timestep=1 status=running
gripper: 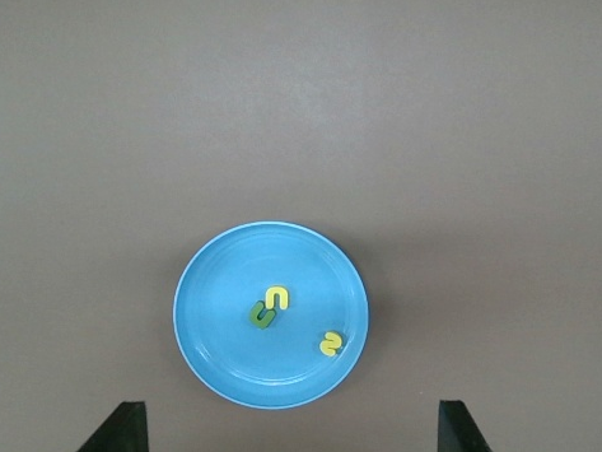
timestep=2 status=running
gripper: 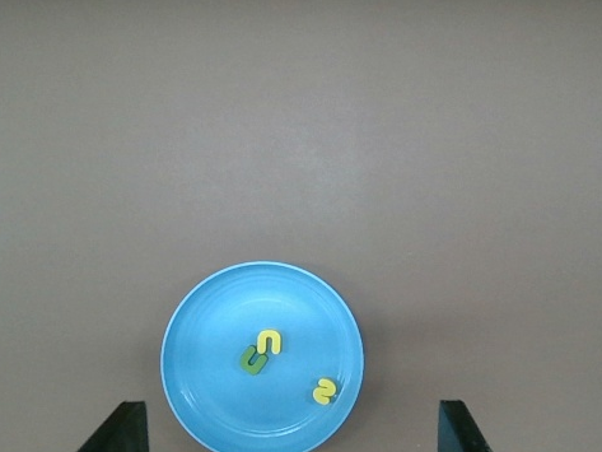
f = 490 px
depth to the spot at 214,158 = 0.512 m
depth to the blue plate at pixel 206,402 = 0.504 m
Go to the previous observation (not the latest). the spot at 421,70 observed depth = 0.490 m
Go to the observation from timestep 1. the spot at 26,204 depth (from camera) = 0.520 m
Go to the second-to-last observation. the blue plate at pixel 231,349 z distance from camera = 0.530 m
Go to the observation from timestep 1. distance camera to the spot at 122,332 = 0.536 m
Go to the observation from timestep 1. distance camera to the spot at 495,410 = 0.537 m
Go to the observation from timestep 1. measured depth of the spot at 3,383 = 0.547 m
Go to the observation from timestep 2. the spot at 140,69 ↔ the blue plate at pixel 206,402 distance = 0.348 m
